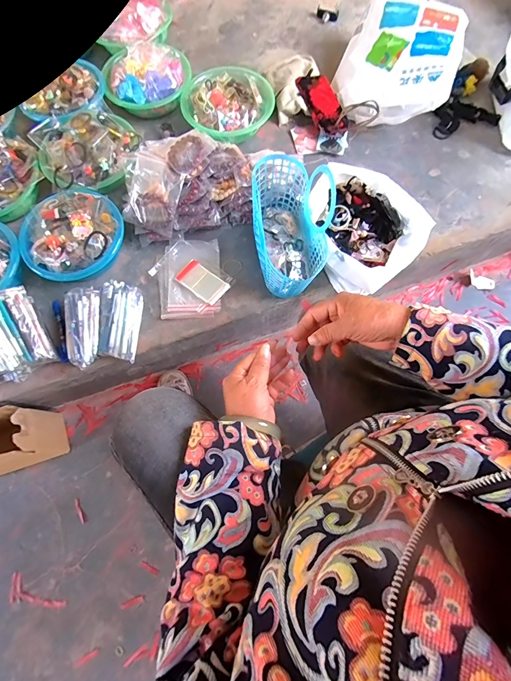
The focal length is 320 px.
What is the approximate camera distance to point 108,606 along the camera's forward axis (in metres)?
0.740

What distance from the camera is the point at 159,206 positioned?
0.739 metres

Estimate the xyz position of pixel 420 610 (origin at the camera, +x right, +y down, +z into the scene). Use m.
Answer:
(0.066, 0.108, 0.129)

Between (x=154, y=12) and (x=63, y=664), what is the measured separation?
5.479 ft

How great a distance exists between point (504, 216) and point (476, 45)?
0.659 metres

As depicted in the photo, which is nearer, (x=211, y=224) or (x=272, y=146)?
(x=211, y=224)

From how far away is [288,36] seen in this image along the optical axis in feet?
3.423

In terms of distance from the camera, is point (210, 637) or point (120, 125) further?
point (120, 125)

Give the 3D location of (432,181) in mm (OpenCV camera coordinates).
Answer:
(469, -423, 857)

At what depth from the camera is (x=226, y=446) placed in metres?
0.339

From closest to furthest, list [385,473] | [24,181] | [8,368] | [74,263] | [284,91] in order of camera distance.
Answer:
[385,473]
[8,368]
[74,263]
[24,181]
[284,91]

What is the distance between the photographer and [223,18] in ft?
3.511

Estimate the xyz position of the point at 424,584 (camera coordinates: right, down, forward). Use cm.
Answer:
(7.2, 10.4, 13.7)

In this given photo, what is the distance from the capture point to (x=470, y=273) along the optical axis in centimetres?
95.9

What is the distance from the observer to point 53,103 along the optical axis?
2.743 ft

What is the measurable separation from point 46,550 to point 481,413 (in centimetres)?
95.7

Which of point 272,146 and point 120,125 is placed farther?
point 272,146

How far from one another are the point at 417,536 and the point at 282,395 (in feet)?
2.338

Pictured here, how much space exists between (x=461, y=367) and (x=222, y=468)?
268 millimetres

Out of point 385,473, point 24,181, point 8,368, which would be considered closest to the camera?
point 385,473

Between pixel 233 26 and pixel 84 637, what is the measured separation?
1761 millimetres

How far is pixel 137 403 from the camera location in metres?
0.395

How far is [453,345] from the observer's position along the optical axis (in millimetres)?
333
